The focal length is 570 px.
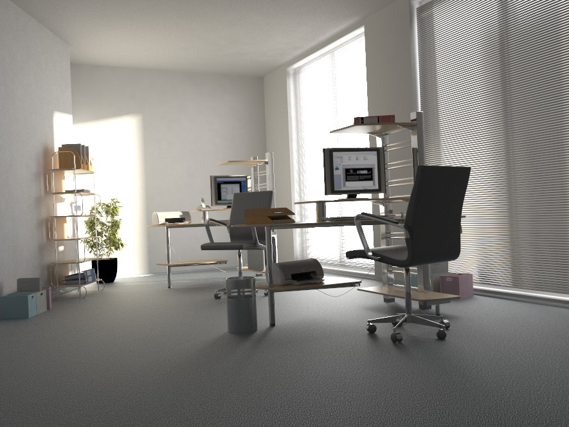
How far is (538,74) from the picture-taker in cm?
458

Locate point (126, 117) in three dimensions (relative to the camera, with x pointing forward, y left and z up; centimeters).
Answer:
(810, 226, 137)

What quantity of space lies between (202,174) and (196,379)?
6002mm

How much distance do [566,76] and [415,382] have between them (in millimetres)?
2947

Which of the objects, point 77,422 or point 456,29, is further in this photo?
point 456,29

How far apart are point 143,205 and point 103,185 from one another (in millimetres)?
619

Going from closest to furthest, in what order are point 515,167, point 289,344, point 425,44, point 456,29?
point 289,344 → point 515,167 → point 456,29 → point 425,44

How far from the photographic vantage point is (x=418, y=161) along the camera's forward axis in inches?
178

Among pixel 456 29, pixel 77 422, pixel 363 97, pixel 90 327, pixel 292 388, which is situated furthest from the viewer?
pixel 363 97

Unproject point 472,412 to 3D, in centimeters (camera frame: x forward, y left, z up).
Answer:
(222, -73, -77)

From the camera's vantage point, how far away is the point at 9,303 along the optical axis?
4885 millimetres

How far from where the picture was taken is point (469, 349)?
3193 mm

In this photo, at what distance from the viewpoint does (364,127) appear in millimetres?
4546

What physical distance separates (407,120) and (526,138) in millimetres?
1473

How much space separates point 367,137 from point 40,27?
3.90 m

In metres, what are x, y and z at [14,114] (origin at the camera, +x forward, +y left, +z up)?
(5.51, 2.63, 0.96)

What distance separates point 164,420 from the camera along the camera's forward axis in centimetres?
225

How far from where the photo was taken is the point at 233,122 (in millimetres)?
8830

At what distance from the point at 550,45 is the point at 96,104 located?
5827 mm

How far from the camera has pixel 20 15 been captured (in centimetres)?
574

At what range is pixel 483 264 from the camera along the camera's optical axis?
517 cm

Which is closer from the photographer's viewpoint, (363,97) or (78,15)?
(78,15)

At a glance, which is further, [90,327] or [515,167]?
[515,167]
